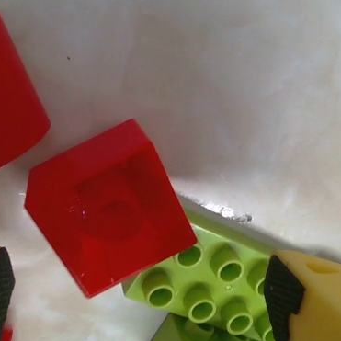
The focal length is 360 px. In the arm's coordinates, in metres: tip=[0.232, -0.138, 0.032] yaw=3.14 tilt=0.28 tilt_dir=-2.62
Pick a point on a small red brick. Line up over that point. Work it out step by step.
Small red brick: pixel (104, 205)
Going straight down, the gripper lands at: (137, 266)
Gap right in the picture ≈ -0.008 m
Gap up in the picture ≈ 0.019 m
Picture right, in the arm's axes = (cos(yaw), sin(yaw)) = (cos(3.14), sin(3.14)) = (-1.000, 0.002)
Picture up, in the arm's axes = (-sin(yaw), cos(yaw)) = (-0.002, -1.000)
Move = gap right × picture right + gap up × picture up = -0.008 × (-1.000, 0.002) + 0.019 × (-0.002, -1.000) = (0.008, -0.019) m
Goal = tip + move = (0.232, -0.138) + (0.008, -0.019) = (0.240, -0.157) m
Distance to move = √(0.008² + (-0.019)²) = 0.021 m
Already lined up (within 0.02 m)? 0.021 ≥ 0.02, so no
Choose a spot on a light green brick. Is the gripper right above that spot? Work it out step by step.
Light green brick: pixel (214, 278)
Going straight down, the gripper lands at: (137, 266)
Gap right in the picture ≈ 0.028 m
Gap up in the picture ≈ -0.018 m
Picture right, in the arm's axes = (cos(yaw), sin(yaw)) = (cos(3.14), sin(3.14)) = (-1.000, 0.002)
Picture up, in the arm's axes = (-sin(yaw), cos(yaw)) = (-0.002, -1.000)
Move = gap right × picture right + gap up × picture up = 0.028 × (-1.000, 0.002) + (-0.018) × (-0.002, -1.000) = (-0.028, 0.018) m
Goal = tip + move = (0.232, -0.138) + (-0.028, 0.018) = (0.204, -0.120) m
Distance to move = √((-0.028)² + 0.018²) = 0.033 m
Lined up (within 0.02 m)? 0.033 ≥ 0.02, so no
